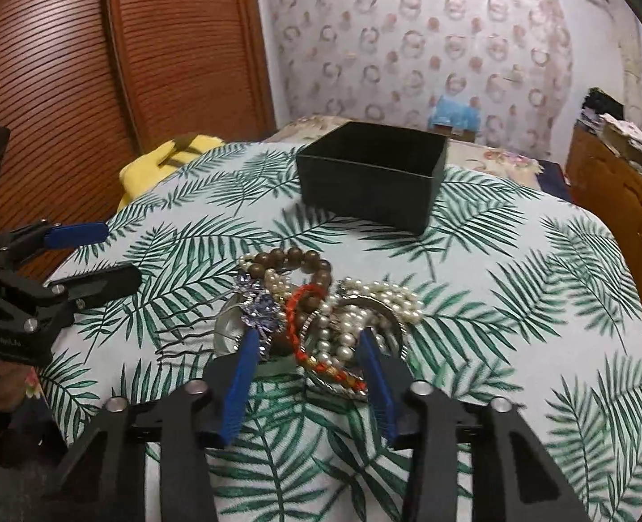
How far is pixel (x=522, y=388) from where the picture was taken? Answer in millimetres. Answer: 122 mm
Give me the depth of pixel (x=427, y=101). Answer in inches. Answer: 66.7 in
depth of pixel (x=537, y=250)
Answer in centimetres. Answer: 20.6 cm
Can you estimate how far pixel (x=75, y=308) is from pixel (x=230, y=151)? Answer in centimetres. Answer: 42.1 cm
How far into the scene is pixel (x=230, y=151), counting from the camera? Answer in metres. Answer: 0.446 m
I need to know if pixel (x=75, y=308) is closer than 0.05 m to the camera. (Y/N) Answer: N
